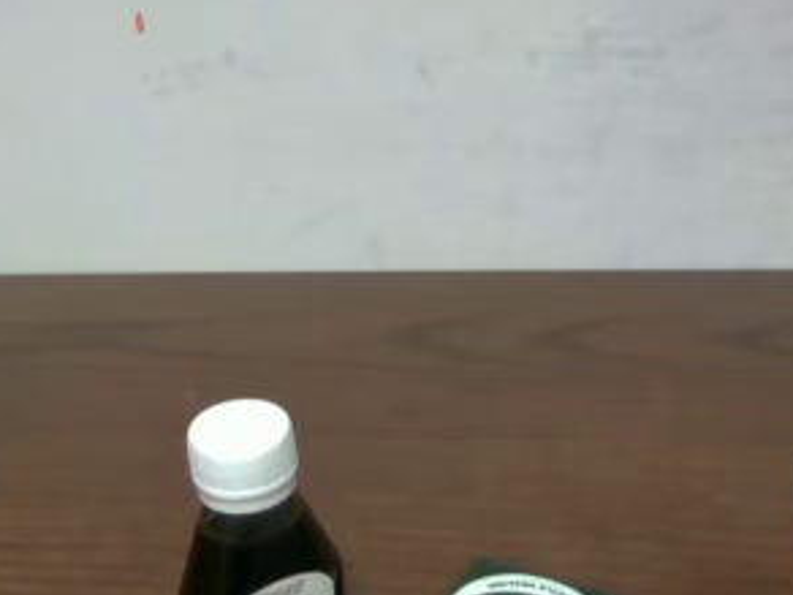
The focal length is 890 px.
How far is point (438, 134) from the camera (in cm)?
56.3
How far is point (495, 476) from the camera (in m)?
0.410
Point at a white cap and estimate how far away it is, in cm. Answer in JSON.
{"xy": [243, 449], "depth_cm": 24.3}
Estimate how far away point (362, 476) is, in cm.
41.4
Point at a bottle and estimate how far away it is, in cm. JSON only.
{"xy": [264, 585], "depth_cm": 25.7}
